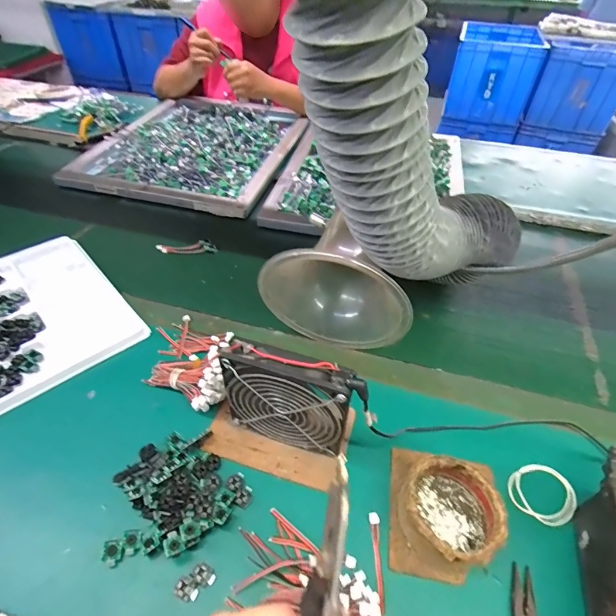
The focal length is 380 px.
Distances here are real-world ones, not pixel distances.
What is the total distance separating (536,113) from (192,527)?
8.437 feet

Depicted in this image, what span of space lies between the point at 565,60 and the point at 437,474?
2.425 m

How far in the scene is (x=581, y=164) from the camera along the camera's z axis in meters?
0.958

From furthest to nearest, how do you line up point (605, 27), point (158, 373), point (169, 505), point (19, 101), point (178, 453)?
point (605, 27) → point (19, 101) → point (158, 373) → point (178, 453) → point (169, 505)

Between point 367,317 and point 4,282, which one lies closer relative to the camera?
point 367,317

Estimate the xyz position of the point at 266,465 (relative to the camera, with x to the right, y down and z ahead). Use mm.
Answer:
(-42, 160, 388)

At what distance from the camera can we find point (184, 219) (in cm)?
73.5

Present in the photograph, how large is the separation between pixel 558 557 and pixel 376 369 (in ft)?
0.804

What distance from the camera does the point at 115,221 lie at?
2.545ft

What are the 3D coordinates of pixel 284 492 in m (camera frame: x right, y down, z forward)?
(-0.022, 0.178, 0.369)

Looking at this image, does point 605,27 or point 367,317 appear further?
point 605,27

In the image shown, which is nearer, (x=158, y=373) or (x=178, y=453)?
(x=178, y=453)

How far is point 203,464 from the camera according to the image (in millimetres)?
370

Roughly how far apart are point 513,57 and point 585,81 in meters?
0.388

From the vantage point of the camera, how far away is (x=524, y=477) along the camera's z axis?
387 millimetres

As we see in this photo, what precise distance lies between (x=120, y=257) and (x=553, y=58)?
231.2cm

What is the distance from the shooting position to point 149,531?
337mm

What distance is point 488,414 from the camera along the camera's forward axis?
44.7 cm

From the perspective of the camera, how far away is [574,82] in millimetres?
1990

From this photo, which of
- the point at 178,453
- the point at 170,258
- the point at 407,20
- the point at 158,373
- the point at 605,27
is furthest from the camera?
the point at 605,27

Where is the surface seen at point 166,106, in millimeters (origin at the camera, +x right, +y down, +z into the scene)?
(-401, -569, 1079)

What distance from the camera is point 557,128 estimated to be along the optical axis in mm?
2119

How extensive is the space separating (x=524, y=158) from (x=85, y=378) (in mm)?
1043
